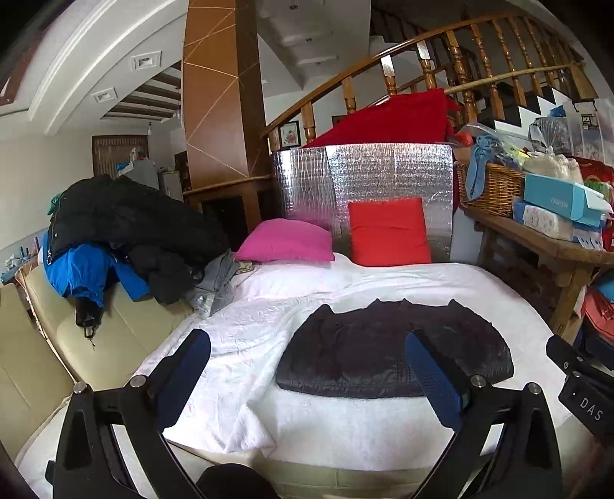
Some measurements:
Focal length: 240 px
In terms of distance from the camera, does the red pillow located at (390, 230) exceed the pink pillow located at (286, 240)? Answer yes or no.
yes
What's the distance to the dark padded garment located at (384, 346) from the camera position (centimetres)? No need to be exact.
49 cm
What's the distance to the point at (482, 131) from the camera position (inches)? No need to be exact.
24 in
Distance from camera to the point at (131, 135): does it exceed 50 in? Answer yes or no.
yes
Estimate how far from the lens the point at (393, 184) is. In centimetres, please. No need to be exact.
114 cm
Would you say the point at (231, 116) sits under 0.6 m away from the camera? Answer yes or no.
no
